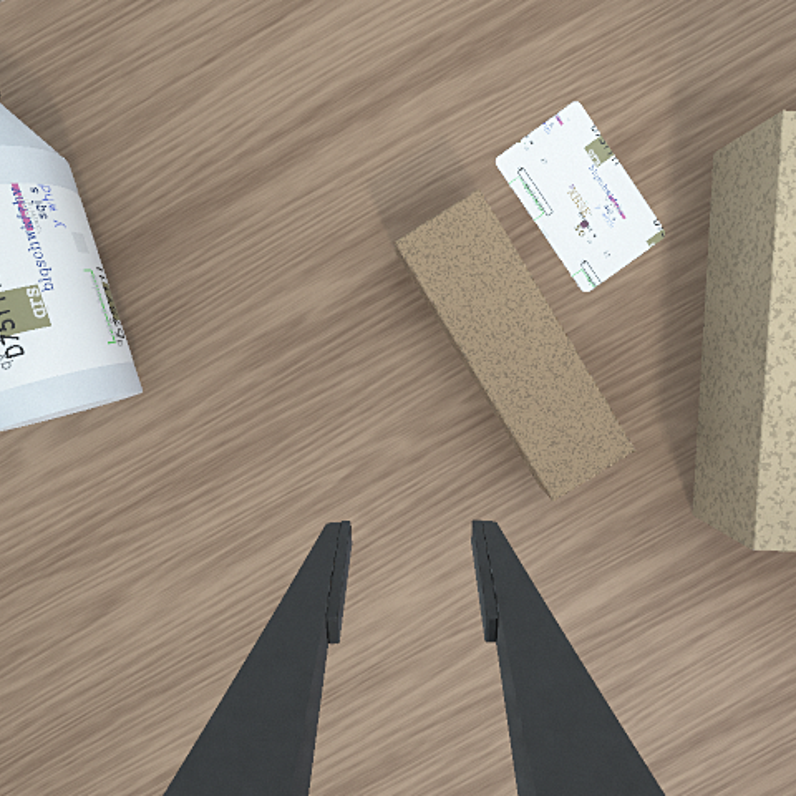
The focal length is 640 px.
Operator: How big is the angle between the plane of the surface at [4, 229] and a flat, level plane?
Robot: 25 deg
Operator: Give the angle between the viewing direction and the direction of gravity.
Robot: 5 deg
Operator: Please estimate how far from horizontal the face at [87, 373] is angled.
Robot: 47 deg
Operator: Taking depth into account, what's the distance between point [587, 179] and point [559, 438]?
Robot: 13.9 cm
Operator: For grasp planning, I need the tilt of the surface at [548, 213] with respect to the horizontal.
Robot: 0 deg
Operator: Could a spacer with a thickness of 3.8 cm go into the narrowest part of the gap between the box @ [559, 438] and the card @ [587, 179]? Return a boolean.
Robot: false
